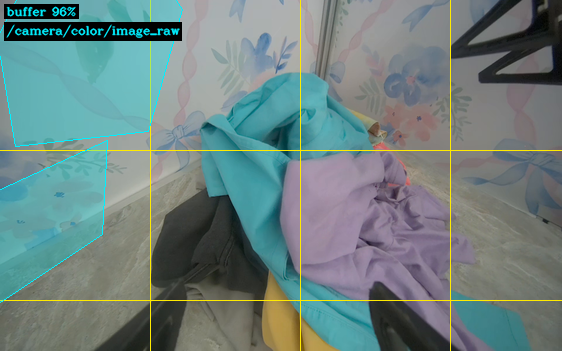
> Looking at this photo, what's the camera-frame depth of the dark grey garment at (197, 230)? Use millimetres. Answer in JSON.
{"estimate_mm": 327}
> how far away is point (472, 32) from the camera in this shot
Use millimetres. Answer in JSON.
{"estimate_mm": 207}
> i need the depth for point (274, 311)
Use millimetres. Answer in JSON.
{"estimate_mm": 241}
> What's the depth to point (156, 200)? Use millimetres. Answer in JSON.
{"estimate_mm": 430}
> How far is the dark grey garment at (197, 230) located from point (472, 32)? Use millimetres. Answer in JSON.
{"estimate_mm": 423}
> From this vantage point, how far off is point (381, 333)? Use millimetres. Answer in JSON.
{"estimate_mm": 85}
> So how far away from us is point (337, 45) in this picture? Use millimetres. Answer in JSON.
{"estimate_mm": 620}
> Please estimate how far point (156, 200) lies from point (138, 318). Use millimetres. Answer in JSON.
{"estimate_mm": 421}
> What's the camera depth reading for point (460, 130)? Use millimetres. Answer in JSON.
{"estimate_mm": 490}
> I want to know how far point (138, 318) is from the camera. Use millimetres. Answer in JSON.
{"estimate_mm": 67}
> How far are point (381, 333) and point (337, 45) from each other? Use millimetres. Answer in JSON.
{"estimate_mm": 720}
